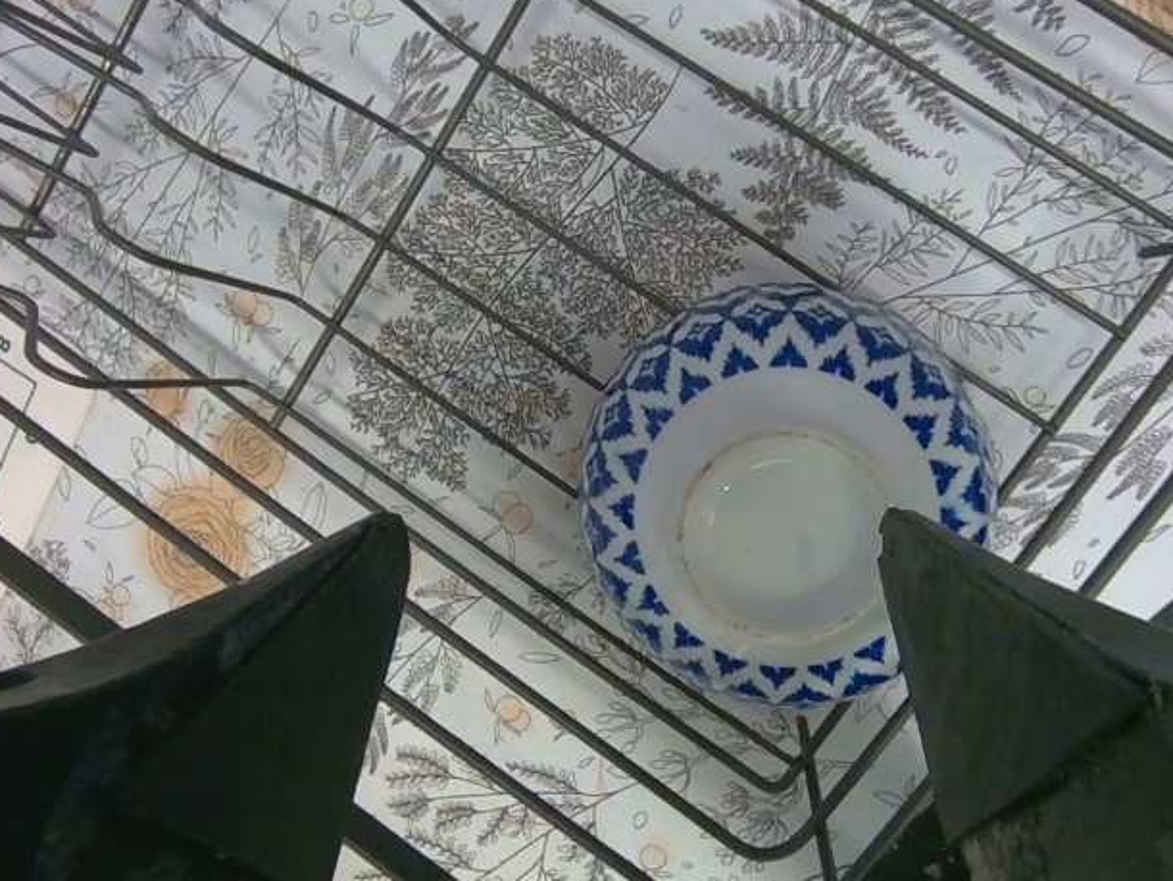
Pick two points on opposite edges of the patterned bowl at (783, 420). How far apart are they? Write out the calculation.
True span ≈ 10.1 cm
Opposite edges: (665, 661), (894, 314)
Apparent span = sqrt((894 - 665)^2 + (661 - 314)^2) = 416 px
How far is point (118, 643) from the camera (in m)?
0.09
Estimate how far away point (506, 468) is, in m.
0.28
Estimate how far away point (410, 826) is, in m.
0.29
